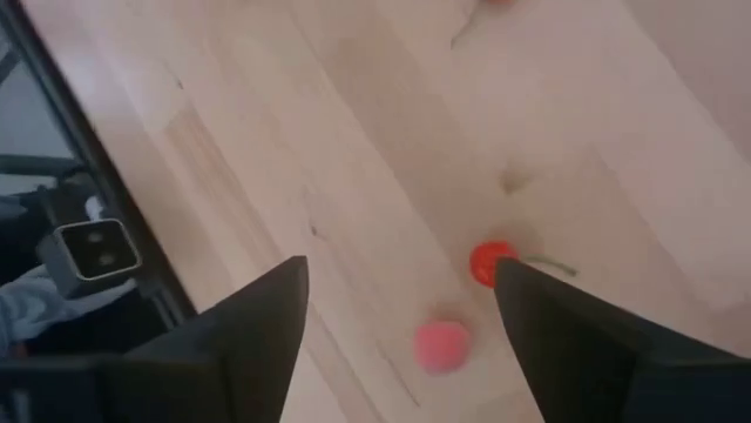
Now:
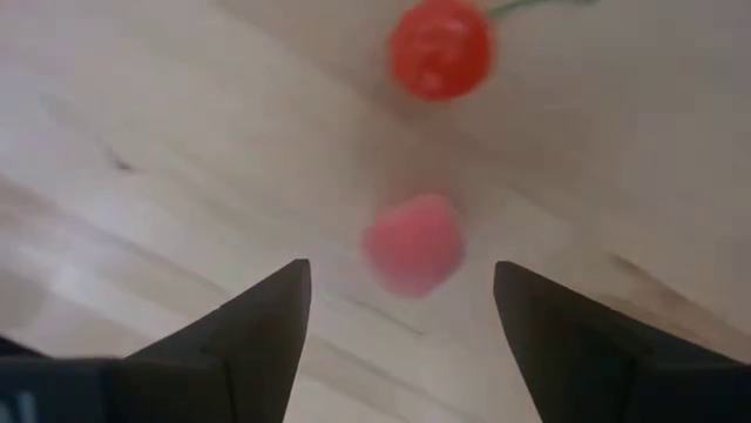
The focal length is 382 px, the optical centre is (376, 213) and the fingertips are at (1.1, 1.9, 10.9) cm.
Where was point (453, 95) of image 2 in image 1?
[491, 287]
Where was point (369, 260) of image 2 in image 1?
[415, 344]
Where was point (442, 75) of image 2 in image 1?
[490, 276]
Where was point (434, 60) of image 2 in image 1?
[489, 268]
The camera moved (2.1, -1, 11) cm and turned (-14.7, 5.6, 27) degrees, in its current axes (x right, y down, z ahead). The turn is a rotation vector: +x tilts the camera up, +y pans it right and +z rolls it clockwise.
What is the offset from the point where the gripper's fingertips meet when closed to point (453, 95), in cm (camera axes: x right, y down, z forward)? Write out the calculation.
Same point in image 1: (491, 287)
Lens distortion: small
With the camera's turn undone = (491, 287) rotated by (14.7, -5.6, -27) degrees = (450, 141)
Shift in y = 141 − 95 = 46 px
Pixels from centre = 141 − 213 = -72 px
Depth = (focal length × move down − pixels from centre × move ahead) ÷ shift = (382 × (-1) − (-72) × 11) ÷ 46 = (-382 − (-792)) ÷ 46 = 410 ÷ 46 = 8.9 cm
Right of the camera = (x − centre x) × depth ÷ focal length = (453 − 376) × 8.9 ÷ 382 = 1.8 cm
Down from the camera = (y − centre y) × depth ÷ focal length = (95 − 213) × 8.9 ÷ 382 = -2.7 cm
Offset = (right, down, depth) − fingertips = (1.8, -2.7, 8.9) − (1.1, 1.9, 10.9) = (0.7, -4.6, -2.0) cm
Between the fingers? no
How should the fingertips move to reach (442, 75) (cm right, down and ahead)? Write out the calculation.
Same point in image 1: (490, 276)
Lens distortion: small
With the camera's turn undone = (490, 276) rotated by (14.7, -5.6, -27) degrees = (445, 131)
Shift in y = 131 − 75 = 56 px
Pixels from centre = 131 − 213 = -82 px
Depth = (focal length × move down − pixels from centre × move ahead) ÷ shift = (382 × (-1) − (-82) × 11) ÷ 56 = (-382 − (-902)) ÷ 56 = 520 ÷ 56 = 9.3 cm
Right of the camera = (x − centre x) × depth ÷ focal length = (442 − 376) × 9.3 ÷ 382 = 1.6 cm
Down from the camera = (y − centre y) × depth ÷ focal length = (75 − 213) × 9.3 ÷ 382 = -3.4 cm
Offset = (right, down, depth) − fingertips = (1.6, -3.4, 9.3) − (1.1, 1.9, 10.9) = (0.5, -5.3, -1.6) cm
Between the fingers? no
